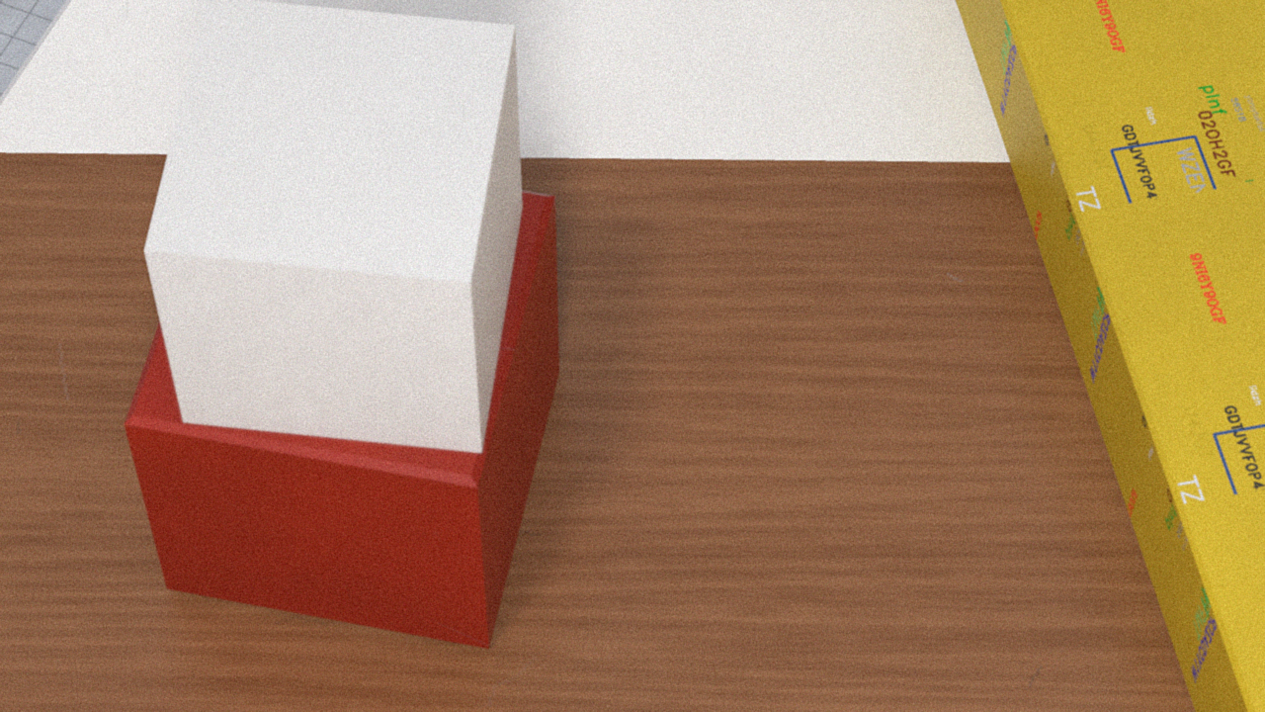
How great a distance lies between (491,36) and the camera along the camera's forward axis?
16.26 inches

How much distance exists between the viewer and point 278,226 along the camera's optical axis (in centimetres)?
39.5

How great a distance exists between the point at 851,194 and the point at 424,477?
12.2 centimetres

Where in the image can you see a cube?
[340, 222]

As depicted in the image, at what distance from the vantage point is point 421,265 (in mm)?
392

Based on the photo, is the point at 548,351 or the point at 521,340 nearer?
the point at 521,340

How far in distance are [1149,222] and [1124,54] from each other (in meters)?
0.034

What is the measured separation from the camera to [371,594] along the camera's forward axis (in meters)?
0.460

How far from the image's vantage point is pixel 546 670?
1.532 ft

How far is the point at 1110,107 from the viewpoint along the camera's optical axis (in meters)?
0.495

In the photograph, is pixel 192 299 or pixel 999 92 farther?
pixel 999 92

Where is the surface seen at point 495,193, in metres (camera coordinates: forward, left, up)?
(0.411, 0.019, 0.022)

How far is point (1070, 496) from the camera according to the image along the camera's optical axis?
1.590 feet

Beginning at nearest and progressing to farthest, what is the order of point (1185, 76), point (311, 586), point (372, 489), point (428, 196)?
point (428, 196) → point (372, 489) → point (311, 586) → point (1185, 76)

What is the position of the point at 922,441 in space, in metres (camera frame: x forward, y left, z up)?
(0.490, -0.048, -0.014)

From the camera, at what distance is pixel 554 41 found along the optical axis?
0.535 metres

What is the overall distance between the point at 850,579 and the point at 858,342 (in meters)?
0.045

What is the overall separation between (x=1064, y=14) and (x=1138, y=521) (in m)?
0.089
